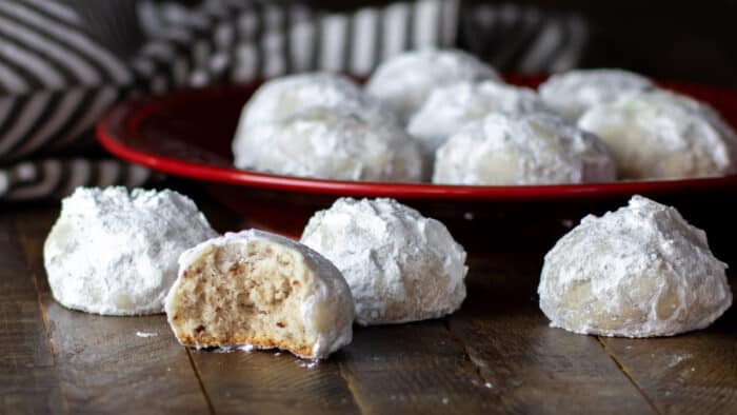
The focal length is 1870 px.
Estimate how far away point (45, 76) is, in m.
0.526
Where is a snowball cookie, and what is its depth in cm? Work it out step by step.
Position in the image: (633, 276)
Edge pixels: (540, 280), (723, 272)
Apparent size = sqrt((723 - 540)^2 + (280 - 272)^2) = 183 px
Physical size ≈ 3.8 cm
Depth = focal length * physical size / apparent size = 1870 * 3.8 / 183 = 38.8 cm
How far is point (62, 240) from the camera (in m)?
0.409
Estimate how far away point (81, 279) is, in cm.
40.2
